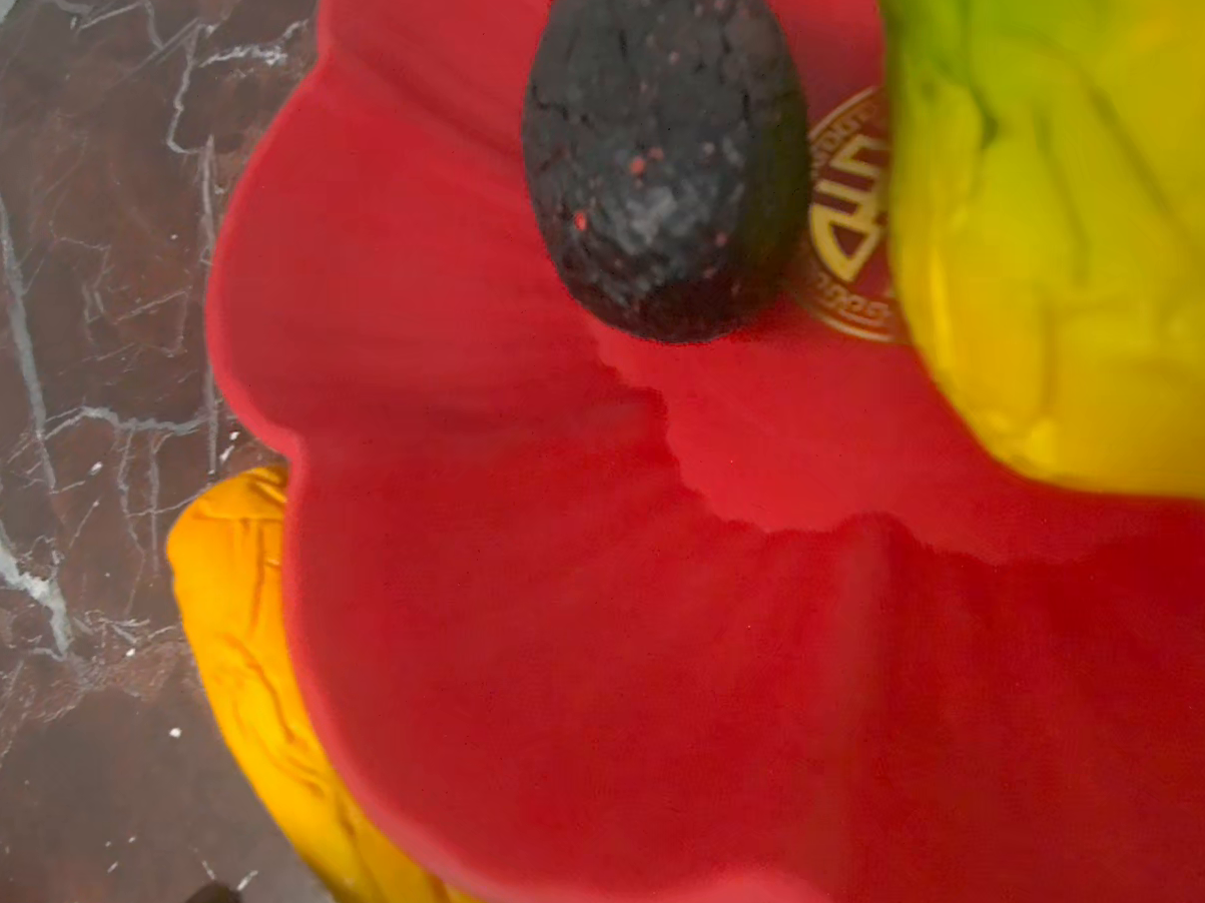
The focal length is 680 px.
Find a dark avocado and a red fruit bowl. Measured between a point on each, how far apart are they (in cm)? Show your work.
Dark avocado: at (666, 122), depth ≈ 9.4 cm
Red fruit bowl: at (1120, 765), depth ≈ 7.4 cm
Gap in the image plane ≈ 9.0 cm
Depth gap = 9.4 − 7.4 = 2.0 cm
Distance = √(gap in the image plane² + depth gap²) = √(9.0² + 2.0²) = 9.2 cm
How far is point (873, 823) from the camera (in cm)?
6.9
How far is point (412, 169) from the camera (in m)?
0.146
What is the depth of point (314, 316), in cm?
13.1
